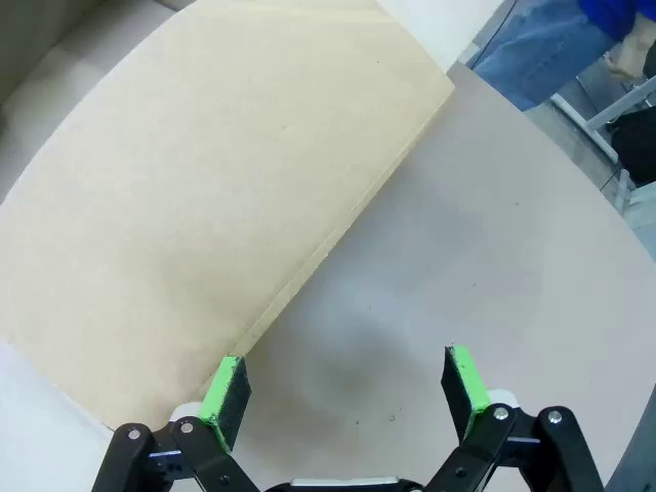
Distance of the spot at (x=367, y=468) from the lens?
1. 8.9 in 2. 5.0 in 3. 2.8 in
1
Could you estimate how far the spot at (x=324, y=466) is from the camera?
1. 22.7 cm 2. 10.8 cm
1
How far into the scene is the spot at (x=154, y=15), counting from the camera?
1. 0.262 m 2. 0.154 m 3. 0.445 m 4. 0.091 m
1
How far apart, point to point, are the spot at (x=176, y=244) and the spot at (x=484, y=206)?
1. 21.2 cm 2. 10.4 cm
1
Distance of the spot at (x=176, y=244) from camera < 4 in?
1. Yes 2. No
2
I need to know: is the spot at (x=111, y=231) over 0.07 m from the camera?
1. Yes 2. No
1
